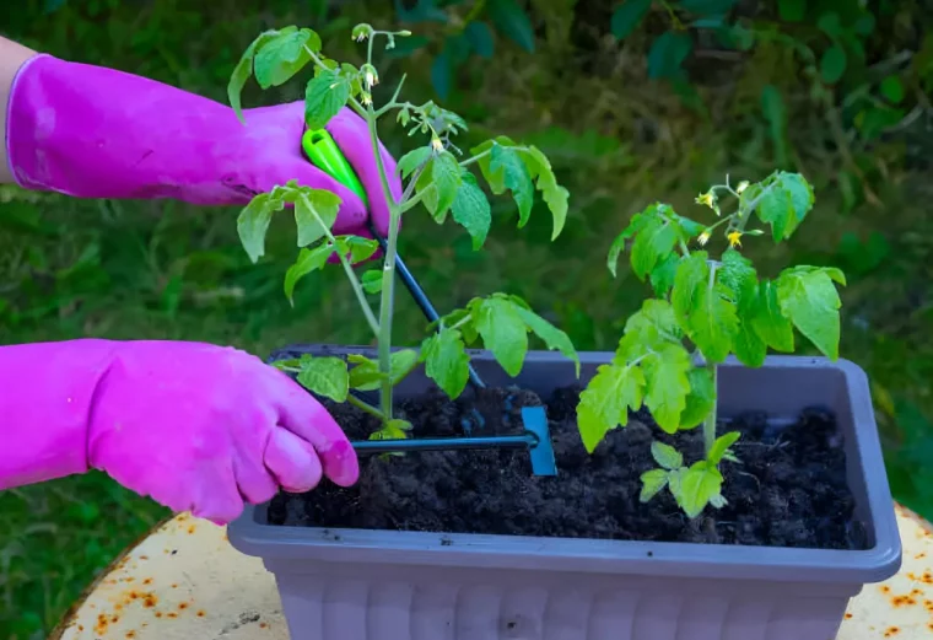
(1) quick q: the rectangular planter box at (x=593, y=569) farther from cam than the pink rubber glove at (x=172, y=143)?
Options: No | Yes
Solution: No
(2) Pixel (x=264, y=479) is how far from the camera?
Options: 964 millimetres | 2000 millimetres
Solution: 964 millimetres
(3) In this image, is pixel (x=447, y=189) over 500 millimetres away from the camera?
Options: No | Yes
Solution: Yes
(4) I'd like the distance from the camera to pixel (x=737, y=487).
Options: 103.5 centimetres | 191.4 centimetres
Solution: 103.5 centimetres
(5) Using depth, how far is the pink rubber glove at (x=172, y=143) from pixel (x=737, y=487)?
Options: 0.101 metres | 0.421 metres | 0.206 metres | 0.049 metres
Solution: 0.421 metres
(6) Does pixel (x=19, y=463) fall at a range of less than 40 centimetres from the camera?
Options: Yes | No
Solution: No
